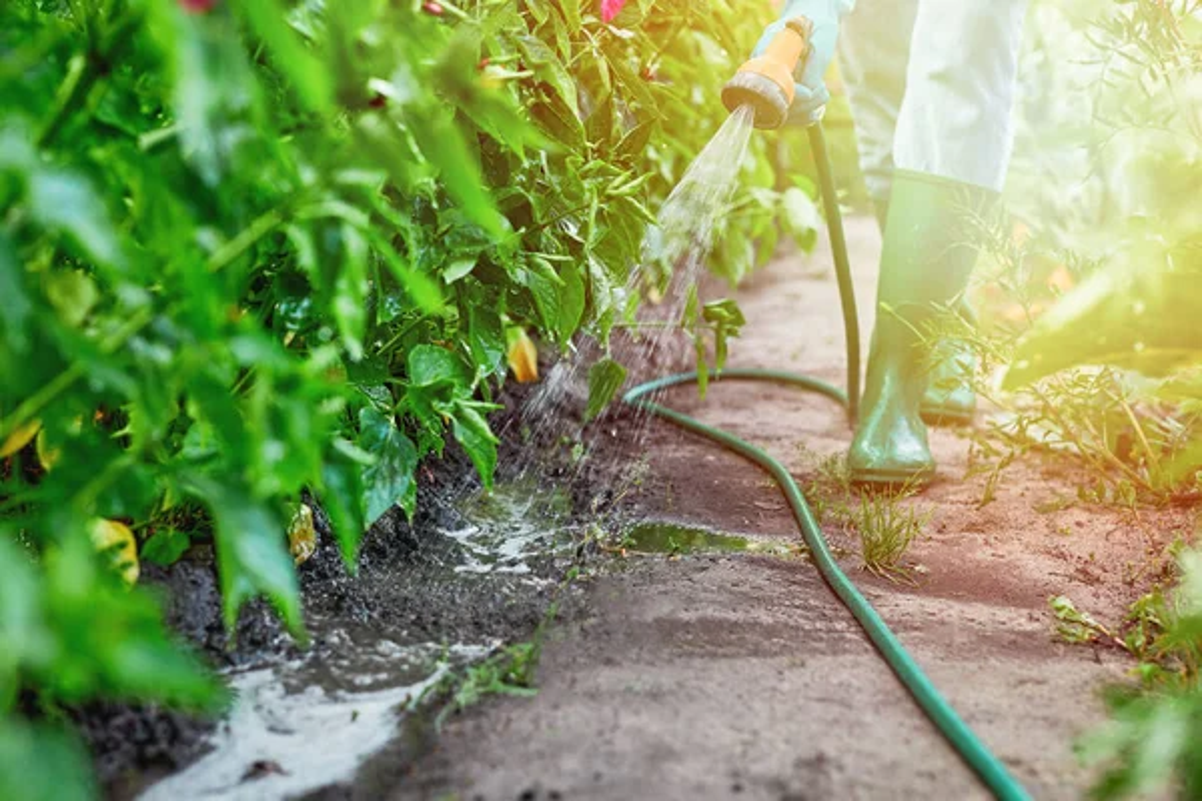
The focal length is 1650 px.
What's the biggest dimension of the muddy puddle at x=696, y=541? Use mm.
The physical length of the muddy puddle at x=696, y=541 comes to roughly 171 mm.
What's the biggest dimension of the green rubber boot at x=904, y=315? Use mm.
The physical length of the green rubber boot at x=904, y=315 comes to roughly 337 mm.
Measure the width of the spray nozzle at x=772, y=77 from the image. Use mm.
For the spray nozzle at x=772, y=77, the width is 56 mm.
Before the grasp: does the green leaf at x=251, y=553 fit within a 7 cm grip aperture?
Yes.
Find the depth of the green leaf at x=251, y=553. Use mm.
The depth of the green leaf at x=251, y=553 is 1064 mm.
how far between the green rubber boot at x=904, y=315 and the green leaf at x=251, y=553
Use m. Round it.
The green rubber boot at x=904, y=315 and the green leaf at x=251, y=553 sit about 0.95 m from each other.
